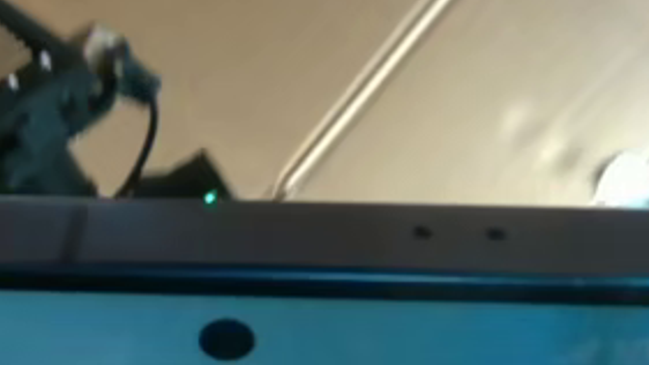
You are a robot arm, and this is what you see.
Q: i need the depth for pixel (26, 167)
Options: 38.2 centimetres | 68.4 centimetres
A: 38.2 centimetres
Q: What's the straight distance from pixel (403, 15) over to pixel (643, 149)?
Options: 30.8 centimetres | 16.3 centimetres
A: 30.8 centimetres
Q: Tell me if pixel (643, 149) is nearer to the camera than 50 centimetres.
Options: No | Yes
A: No
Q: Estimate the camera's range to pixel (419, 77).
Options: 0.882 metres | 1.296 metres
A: 0.882 metres
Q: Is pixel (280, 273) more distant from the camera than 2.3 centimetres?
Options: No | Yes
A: Yes
